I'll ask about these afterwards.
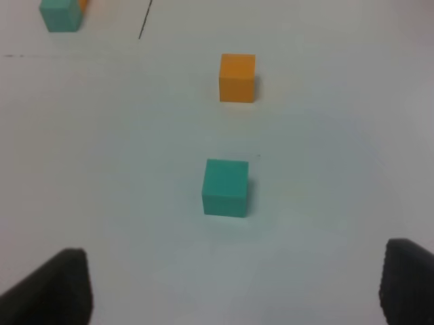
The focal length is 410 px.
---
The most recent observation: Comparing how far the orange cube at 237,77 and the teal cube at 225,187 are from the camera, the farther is the orange cube.
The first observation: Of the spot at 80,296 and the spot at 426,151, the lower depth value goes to the spot at 80,296.
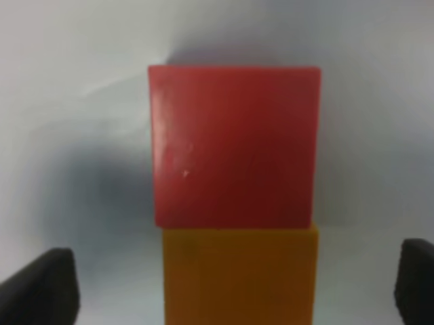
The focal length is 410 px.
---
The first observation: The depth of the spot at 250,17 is 59.1 centimeters.
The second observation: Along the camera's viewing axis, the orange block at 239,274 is 9.9 centimeters out.
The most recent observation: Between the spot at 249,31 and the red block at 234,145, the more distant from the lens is the spot at 249,31.
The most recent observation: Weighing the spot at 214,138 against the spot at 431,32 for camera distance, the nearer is the spot at 214,138.
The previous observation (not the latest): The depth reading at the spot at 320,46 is 54.5 centimeters.
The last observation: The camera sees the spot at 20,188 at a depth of 13.2 centimeters.
